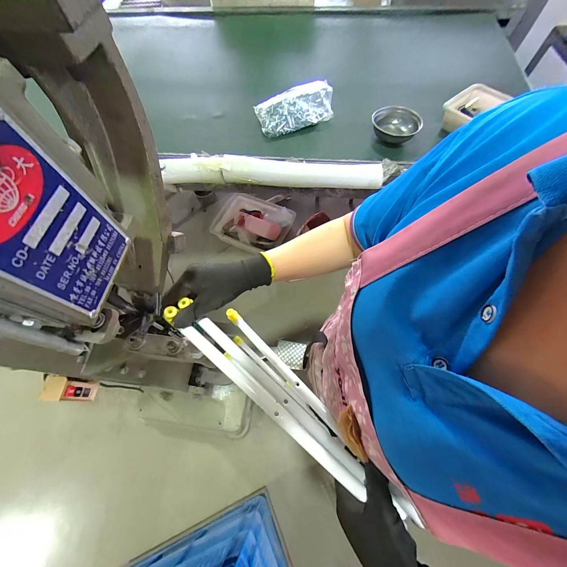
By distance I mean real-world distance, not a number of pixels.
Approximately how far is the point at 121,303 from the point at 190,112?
1.008 meters

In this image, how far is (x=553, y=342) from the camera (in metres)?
0.146

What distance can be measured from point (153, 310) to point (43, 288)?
0.167 metres

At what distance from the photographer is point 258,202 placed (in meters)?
1.900

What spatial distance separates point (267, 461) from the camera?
1.202 metres

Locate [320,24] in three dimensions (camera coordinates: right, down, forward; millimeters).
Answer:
(186, -1304, 1301)

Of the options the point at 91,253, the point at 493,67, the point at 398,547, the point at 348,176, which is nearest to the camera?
the point at 91,253

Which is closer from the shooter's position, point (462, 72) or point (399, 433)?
point (399, 433)

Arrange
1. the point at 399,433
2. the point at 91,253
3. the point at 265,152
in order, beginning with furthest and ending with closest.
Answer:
the point at 265,152 > the point at 399,433 > the point at 91,253

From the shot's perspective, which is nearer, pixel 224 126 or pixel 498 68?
pixel 224 126

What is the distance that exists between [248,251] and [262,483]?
1309 millimetres

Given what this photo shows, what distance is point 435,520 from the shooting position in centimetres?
18.7

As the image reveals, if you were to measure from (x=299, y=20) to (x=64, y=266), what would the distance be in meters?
1.935

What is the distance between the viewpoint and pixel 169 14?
1399 mm

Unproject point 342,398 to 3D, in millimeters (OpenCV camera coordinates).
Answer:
(70, 137, 308)

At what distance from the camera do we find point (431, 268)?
0.204 meters

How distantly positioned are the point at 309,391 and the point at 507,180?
0.352m

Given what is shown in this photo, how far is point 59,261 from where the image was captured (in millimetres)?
158

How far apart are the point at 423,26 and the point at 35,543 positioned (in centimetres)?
307.5

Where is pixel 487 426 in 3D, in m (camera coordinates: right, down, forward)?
(0.128, 0.089, 0.162)

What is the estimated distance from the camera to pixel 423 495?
190 mm

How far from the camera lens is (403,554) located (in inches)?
10.22

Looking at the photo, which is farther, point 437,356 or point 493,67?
point 493,67
